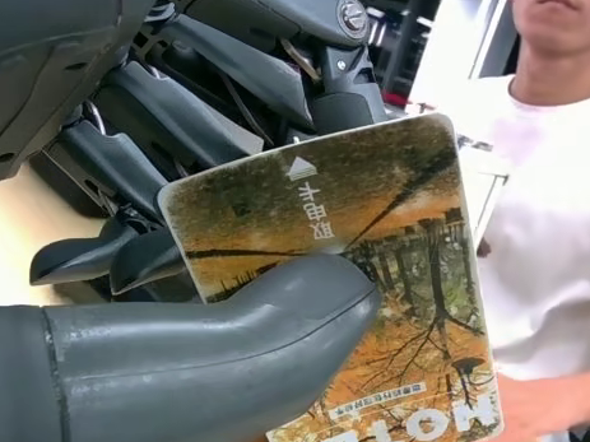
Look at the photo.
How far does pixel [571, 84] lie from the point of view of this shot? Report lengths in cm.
The depth is 72.2 cm.
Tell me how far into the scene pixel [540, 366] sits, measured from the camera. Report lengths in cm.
Maybe 74.9 cm.
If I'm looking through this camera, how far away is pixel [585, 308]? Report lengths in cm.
71.7 cm, roughly.
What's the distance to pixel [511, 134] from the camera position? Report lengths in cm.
I'd estimate 77.5 cm.
